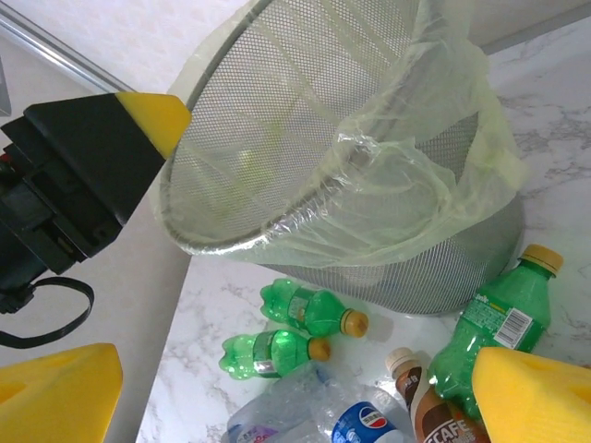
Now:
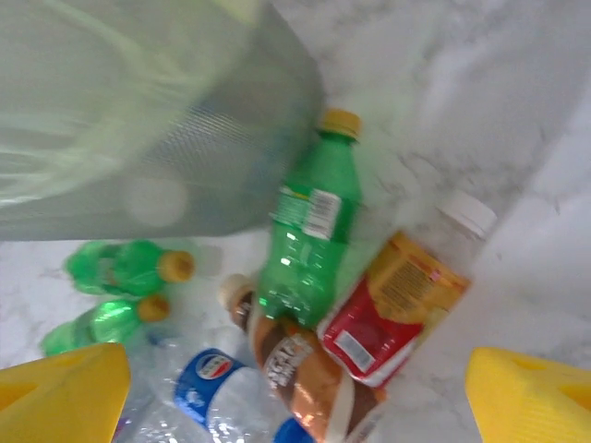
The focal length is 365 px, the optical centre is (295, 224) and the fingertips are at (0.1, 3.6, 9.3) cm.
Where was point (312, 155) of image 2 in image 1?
[511, 277]
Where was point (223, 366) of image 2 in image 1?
[379, 421]
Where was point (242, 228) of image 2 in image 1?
[421, 313]
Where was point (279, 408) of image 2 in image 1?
out of view
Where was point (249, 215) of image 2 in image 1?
[434, 306]
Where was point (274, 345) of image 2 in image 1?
[441, 422]
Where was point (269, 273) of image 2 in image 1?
[448, 358]
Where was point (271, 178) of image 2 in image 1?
[468, 284]
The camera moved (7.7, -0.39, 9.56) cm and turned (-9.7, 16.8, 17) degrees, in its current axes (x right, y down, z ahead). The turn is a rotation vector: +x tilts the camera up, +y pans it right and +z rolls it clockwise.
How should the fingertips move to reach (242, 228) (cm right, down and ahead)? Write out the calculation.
In image 1: (421, 313)
Lens distortion: small
Without the rotation = (421, 313) rotated by (9.7, -16.8, -17) degrees = (319, 225)
Shift in x = 319 - 242 = 77 px
Pixels from centre = 319 - 295 = 24 px
Depth = (focal length * move right - pixels from centre * move ahead) / shift = (365 * 7.7 - 24 * 9.56) / 77 = (2810.5 - 229.44) / 77 = 2581.06 / 77 = 33.5 cm
Right of the camera = (x - centre x) * depth / focal length = (242 - 295) * 33.5 / 365 = -4.9 cm
Down from the camera = (y - centre y) * depth / focal length = (228 - 224) * 33.5 / 365 = 0.4 cm
Offset = (right, down, depth) - fingertips = (-4.9, 0.4, 33.5) - (0.1, 3.6, 9.3) = (-5.0, -3.2, 24.2) cm
Between the fingers? no
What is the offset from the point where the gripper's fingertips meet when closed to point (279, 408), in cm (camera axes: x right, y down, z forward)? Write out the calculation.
In image 1: out of view, so can't triangulate
Estimated depth ~ 29.6 cm
Right of the camera ~ -1.3 cm
Down from the camera ~ 15.1 cm
Offset = (right, down, depth) - fingertips = (-1.3, 15.1, 29.6) - (0.1, 3.6, 9.3) = (-1.4, 11.5, 20.3) cm
Between the fingers? no
